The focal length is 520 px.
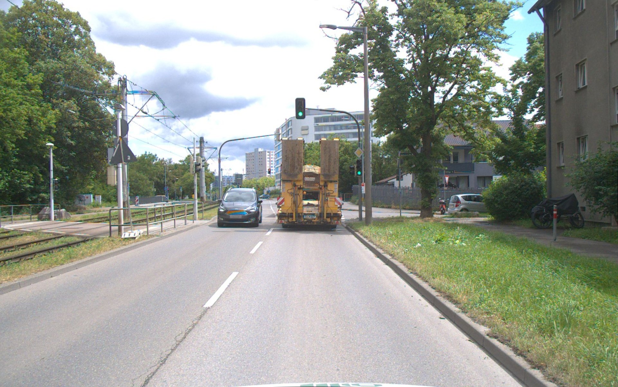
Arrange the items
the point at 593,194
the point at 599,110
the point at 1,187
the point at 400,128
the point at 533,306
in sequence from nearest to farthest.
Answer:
the point at 533,306 → the point at 593,194 → the point at 599,110 → the point at 400,128 → the point at 1,187

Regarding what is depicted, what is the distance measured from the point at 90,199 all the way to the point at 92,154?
1472 centimetres

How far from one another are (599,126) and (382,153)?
5445 centimetres

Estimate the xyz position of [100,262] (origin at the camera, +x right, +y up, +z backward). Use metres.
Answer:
(-4.59, -1.48, -11.17)

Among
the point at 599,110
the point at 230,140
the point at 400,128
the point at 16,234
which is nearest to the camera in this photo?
the point at 599,110

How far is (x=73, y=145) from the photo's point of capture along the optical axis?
4717 centimetres

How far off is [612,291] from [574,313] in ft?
6.75

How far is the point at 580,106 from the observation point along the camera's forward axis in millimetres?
20445

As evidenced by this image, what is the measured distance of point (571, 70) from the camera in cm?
2125

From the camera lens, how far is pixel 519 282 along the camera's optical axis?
684 cm

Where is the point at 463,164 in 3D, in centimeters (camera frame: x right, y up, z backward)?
(1582, 256, -5514)

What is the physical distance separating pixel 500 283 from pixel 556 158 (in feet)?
58.9

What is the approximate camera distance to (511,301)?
620cm

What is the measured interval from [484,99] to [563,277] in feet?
64.6

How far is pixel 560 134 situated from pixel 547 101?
2.16 meters

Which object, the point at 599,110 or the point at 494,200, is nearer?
the point at 599,110

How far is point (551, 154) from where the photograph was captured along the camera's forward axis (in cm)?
2334

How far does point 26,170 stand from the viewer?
127 feet

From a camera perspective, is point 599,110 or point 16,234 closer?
point 599,110

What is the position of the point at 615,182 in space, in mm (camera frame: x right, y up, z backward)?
(8254, 210, -14206)

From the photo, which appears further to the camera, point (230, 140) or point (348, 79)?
point (230, 140)

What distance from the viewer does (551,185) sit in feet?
76.7

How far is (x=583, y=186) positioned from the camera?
1497 centimetres
